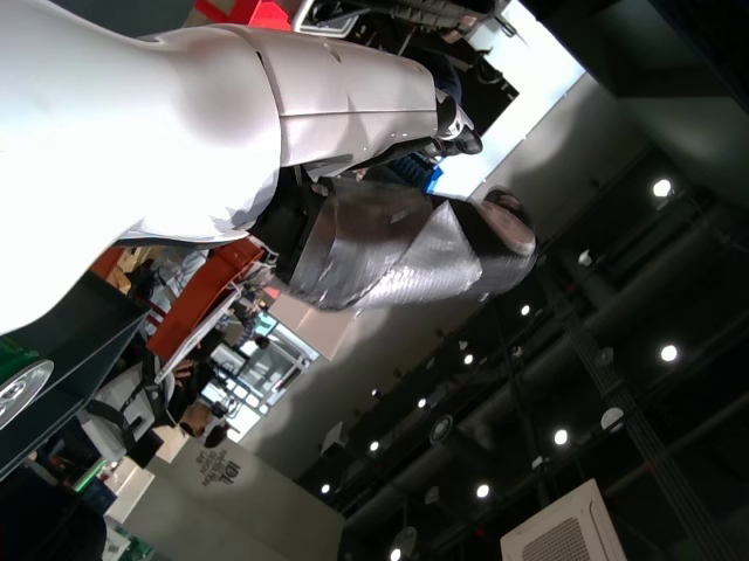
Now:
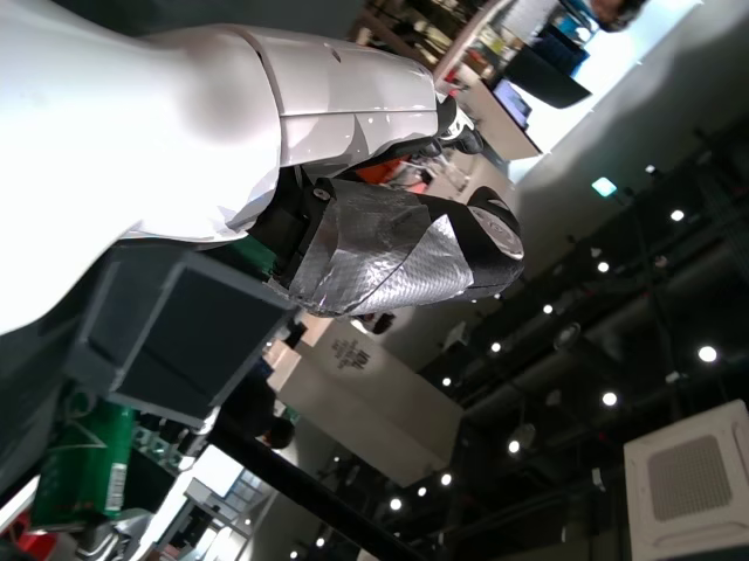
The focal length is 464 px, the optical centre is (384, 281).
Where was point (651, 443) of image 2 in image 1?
[523, 533]
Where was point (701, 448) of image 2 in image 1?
[566, 531]
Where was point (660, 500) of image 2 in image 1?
out of view
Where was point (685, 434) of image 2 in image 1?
[551, 519]
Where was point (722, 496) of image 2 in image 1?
out of view
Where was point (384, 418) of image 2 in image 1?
[256, 540]
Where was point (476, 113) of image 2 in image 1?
hidden
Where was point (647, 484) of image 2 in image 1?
out of view
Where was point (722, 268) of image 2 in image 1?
[566, 355]
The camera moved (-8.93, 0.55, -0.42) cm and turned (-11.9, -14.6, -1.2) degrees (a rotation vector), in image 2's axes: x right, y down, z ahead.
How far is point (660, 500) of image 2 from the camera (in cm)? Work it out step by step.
Same point in image 1: out of view, so can't triangulate
Estimated depth ≈ 304.6 cm
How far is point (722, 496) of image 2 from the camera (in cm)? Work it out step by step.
Same point in image 1: out of view, so can't triangulate
Estimated depth ≈ 274.7 cm
